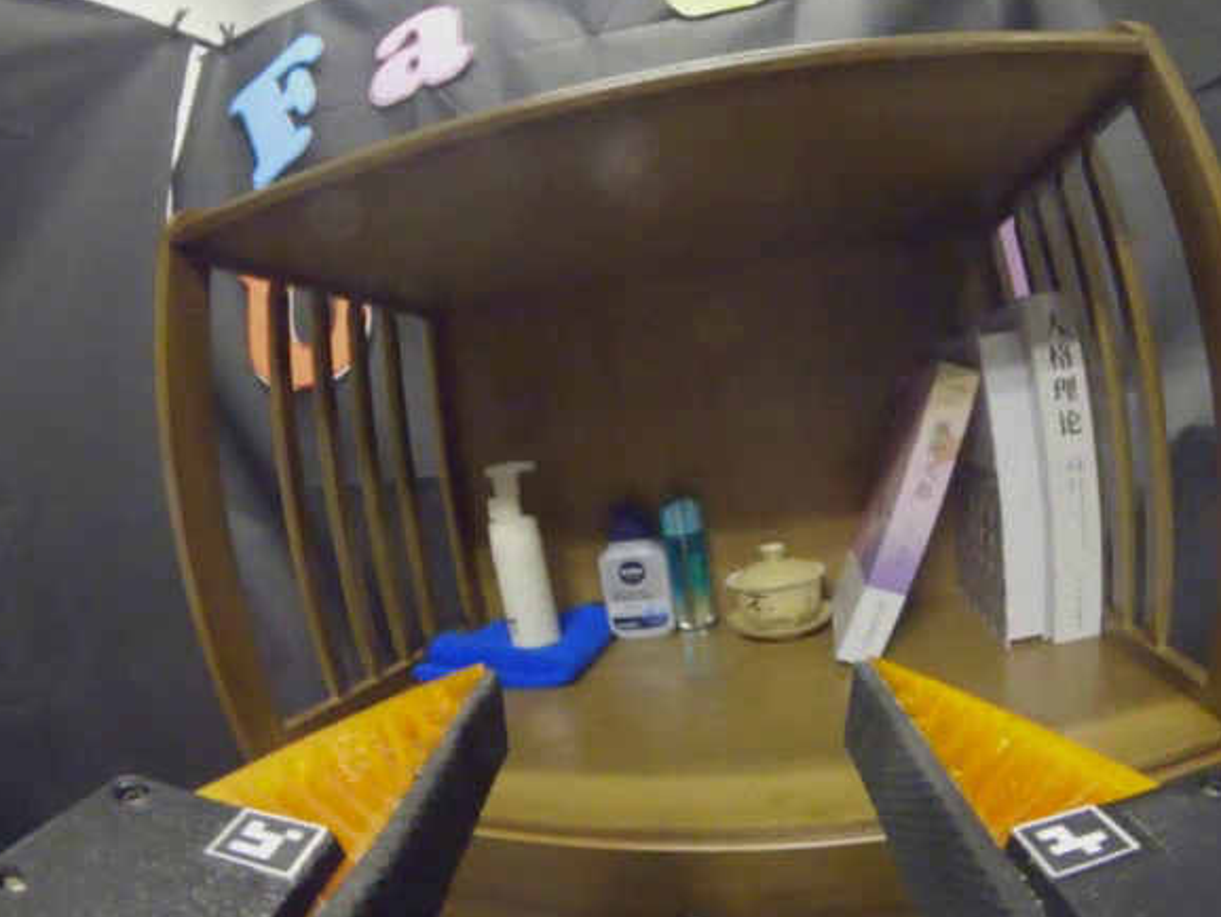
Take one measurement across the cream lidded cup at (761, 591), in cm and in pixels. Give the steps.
Real span ≈ 8.2 cm
Edges: (723, 594), (827, 588)
Span in the image = √((827 - 723)² + (594 - 588)²) = 104 px
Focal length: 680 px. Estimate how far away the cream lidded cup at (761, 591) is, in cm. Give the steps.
Depth = focal length × real span / span in the image = 680 × 8.2 / 104 = 53.6 cm
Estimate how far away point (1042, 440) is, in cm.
39.1
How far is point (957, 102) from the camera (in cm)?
27.7
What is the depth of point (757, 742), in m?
0.346
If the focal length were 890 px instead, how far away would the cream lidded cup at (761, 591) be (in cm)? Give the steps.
Depth = focal length × real span / span in the image = 890 × 8.2 / 104 = 70.2 cm
